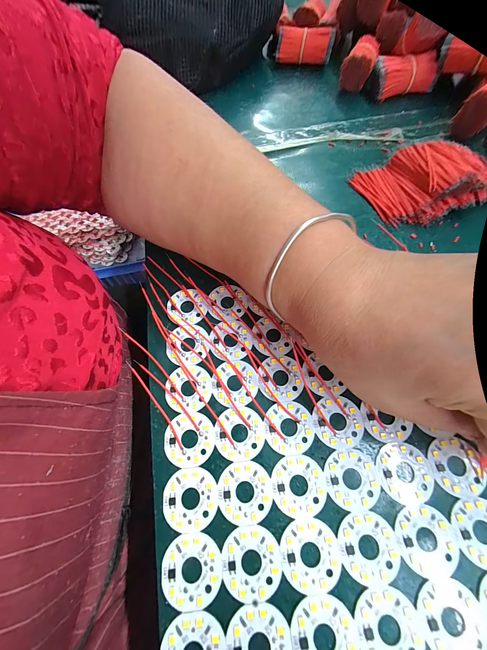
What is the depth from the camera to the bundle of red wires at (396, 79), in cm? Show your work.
Edges: (366, 81), (438, 75)
Physical size across the line of sight ≈ 8.4 cm
Apparent size = √((438 − 366)² + (81 − 75)²) = 72 px
Focal length ≈ 250 px
Depth = focal length × physical size ÷ apparent size = 250 × 8.4 ÷ 72 = 29.2 cm
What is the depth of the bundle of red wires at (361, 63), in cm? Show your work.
Edges: (372, 35), (344, 91)
Physical size across the line of sight ≈ 7.7 cm
Apparent size = √((372 − 344)² + (91 − 35)²) = 63 px
Depth = focal length × physical size ÷ apparent size = 250 × 7.7 ÷ 63 = 30.6 cm
